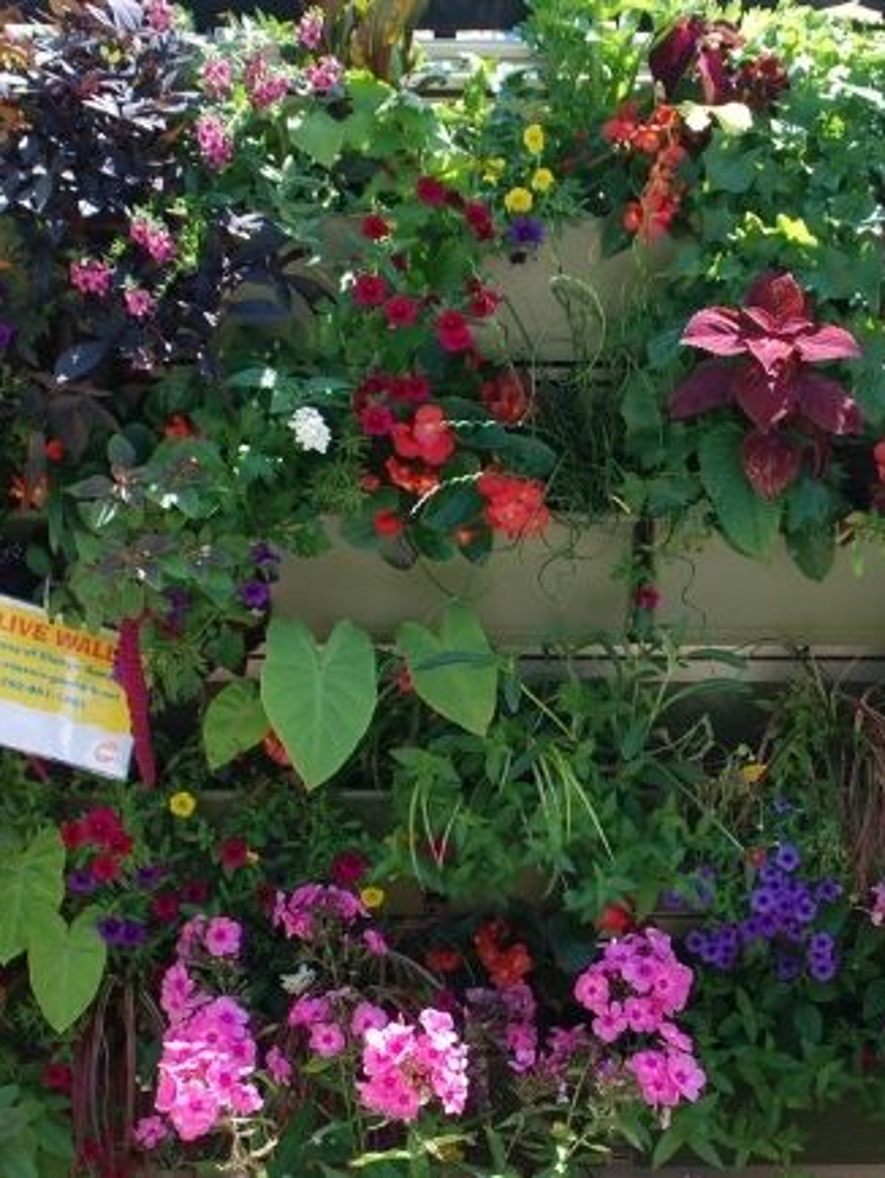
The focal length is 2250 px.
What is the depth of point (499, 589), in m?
2.219
